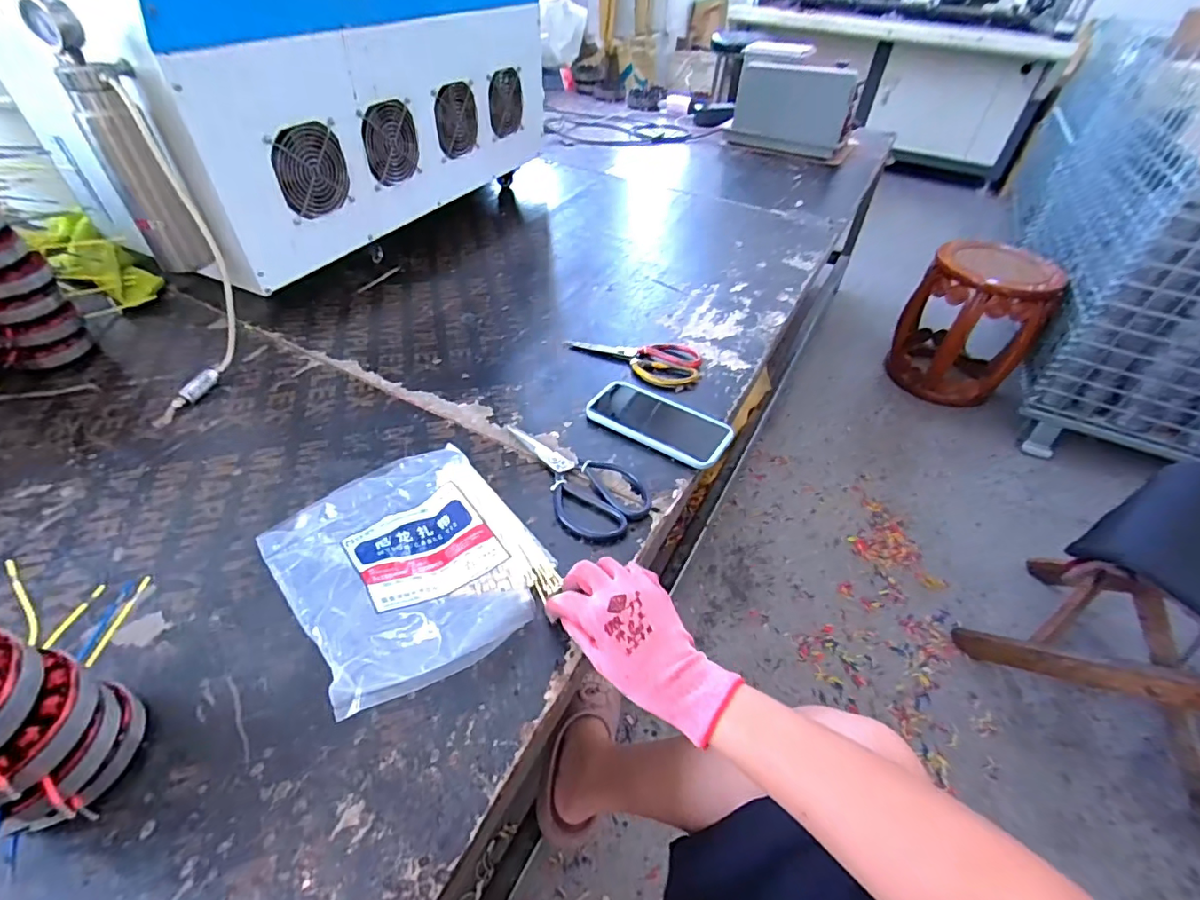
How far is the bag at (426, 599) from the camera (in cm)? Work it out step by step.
Opposite edges: (298, 624), (524, 523)
True size parallel to the image plane: about 21.8 cm
Apparent size = sqrt((524 - 298)^2 + (624 - 523)^2) = 248 px
Focal length: about 530 px
Distance = focal length * true size / apparent size = 530 * 21.8 / 248 = 46.6 cm
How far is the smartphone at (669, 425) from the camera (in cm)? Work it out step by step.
Opposite edges: (596, 394), (723, 453)
True size parallel to the image plane: about 16.9 cm
Apparent size = sqrt((723 - 596)^2 + (453 - 394)^2) = 140 px
Distance = focal length * true size / apparent size = 530 * 16.9 / 140 = 64.0 cm
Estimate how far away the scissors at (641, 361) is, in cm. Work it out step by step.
Opposite edges: (569, 349), (698, 352)
True size parallel to the image plane: about 18.4 cm
Apparent size = sqrt((698 - 569)^2 + (352 - 349)^2) = 129 px
Distance = focal length * true size / apparent size = 530 * 18.4 / 129 = 75.6 cm
